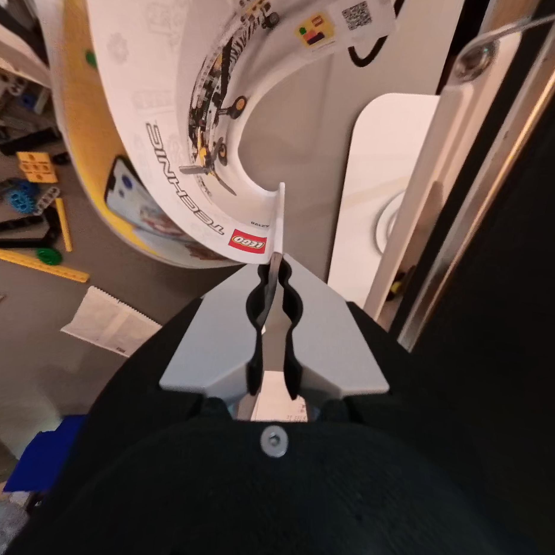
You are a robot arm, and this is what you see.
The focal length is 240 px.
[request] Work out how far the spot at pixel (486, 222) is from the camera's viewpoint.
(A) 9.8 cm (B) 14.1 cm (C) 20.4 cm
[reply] (A) 9.8 cm
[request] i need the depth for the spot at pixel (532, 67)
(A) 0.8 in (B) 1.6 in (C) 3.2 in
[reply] (C) 3.2 in
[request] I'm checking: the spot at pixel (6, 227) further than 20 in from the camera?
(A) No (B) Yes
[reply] (A) No
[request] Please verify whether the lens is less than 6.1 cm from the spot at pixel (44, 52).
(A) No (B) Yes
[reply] (A) No
